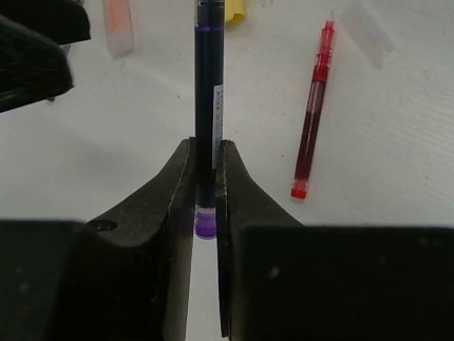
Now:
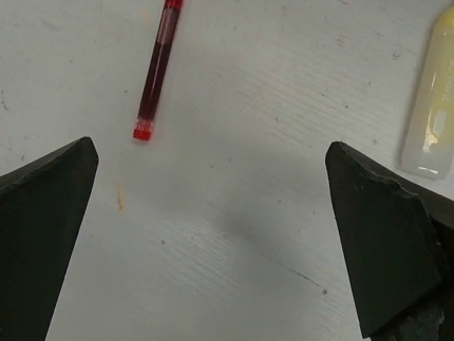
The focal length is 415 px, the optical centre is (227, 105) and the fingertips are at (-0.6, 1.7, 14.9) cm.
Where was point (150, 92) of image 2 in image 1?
[303, 156]
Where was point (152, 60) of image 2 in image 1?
[304, 128]
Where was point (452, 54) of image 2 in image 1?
out of view
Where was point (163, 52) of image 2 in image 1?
[313, 120]
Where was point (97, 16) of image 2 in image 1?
[256, 92]
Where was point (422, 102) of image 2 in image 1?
out of view
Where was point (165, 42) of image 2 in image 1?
[314, 111]
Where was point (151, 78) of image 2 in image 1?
[304, 143]
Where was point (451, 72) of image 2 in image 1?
out of view
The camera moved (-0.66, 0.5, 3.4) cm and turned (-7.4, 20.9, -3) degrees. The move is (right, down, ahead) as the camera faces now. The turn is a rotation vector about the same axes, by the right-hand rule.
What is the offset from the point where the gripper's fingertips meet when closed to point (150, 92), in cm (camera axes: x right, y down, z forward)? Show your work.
In image 1: (303, 156)
Lens distortion: small
Without the rotation = (303, 156) rotated by (7.4, -20.9, 3) degrees = (148, 101)
Parallax in y = 101 - 92 = 9 px, too small to triangulate
Depth by eye ~ 22.7 cm
Right of the camera = (x - centre x) * depth / focal length = (150 - 227) * 22.7 / 415 = -4.2 cm
Down from the camera = (y - centre y) * depth / focal length = (92 - 105) * 22.7 / 415 = -0.7 cm
Offset = (right, down, depth) - fingertips = (-4.2, -0.7, 22.7) - (-0.6, 1.7, 14.9) = (-3.6, -2.4, 7.8) cm
Between the fingers? no
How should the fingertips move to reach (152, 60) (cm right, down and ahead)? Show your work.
In image 1: (304, 128)
Lens distortion: small
Without the rotation = (304, 128) rotated by (7.4, -20.9, 3) degrees = (151, 74)
Parallax in y = 74 - 60 = 14 px
Pixels from centre = 74 - 105 = -31 px
Depth = (focal length * move down - pixels from centre * move ahead) / parallax = (415 * 0.5 - (-31) * 3.4) / 14 = (207.5 - (-105.4)) / 14 = 312.9 / 14 = 22.3 cm
Right of the camera = (x - centre x) * depth / focal length = (152 - 227) * 22.3 / 415 = -4.0 cm
Down from the camera = (y - centre y) * depth / focal length = (60 - 105) * 22.3 / 415 = -2.4 cm
Offset = (right, down, depth) - fingertips = (-4.0, -2.4, 22.3) - (-0.6, 1.7, 14.9) = (-3.4, -4.1, 7.4) cm
Between the fingers? no
